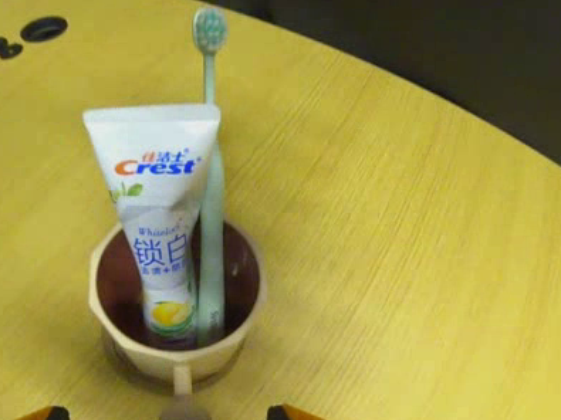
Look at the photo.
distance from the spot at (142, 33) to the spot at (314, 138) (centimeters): 22.4
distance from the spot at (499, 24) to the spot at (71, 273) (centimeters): 37.5
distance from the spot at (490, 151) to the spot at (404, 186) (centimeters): 11.5
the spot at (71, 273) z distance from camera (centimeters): 29.1
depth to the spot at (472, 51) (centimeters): 33.1
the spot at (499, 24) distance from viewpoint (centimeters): 28.6
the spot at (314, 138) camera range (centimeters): 38.1
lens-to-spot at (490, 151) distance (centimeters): 40.3
